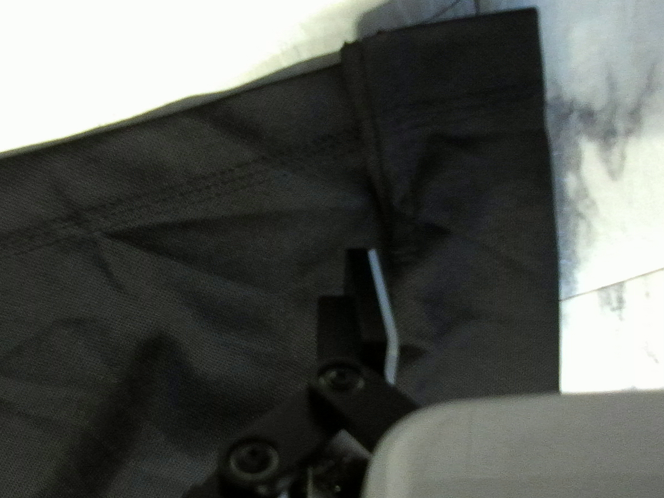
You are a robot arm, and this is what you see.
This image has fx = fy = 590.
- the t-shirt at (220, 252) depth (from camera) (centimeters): 16.4
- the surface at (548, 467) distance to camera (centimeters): 6.9
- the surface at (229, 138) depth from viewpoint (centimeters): 15.5
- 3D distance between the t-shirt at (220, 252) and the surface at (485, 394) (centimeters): 9.4
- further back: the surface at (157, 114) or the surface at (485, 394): surface at (485, 394)
